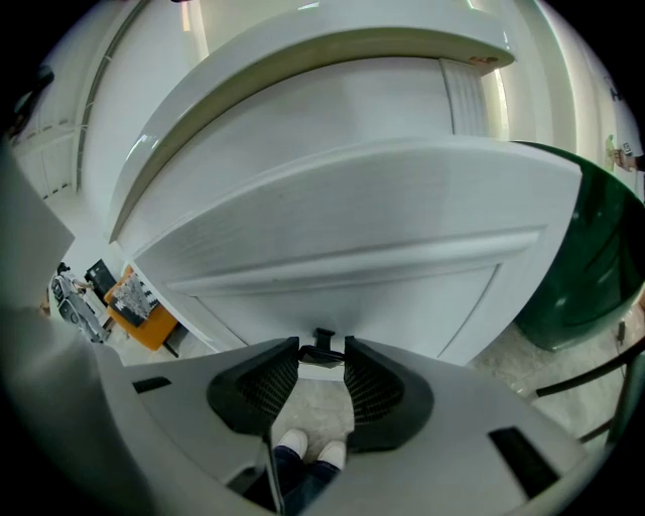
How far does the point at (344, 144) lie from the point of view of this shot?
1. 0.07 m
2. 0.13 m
2. 0.13 m
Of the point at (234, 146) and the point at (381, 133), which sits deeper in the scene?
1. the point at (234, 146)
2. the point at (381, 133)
1. the point at (234, 146)
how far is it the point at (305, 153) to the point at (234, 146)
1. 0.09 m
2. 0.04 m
1. 0.09 m
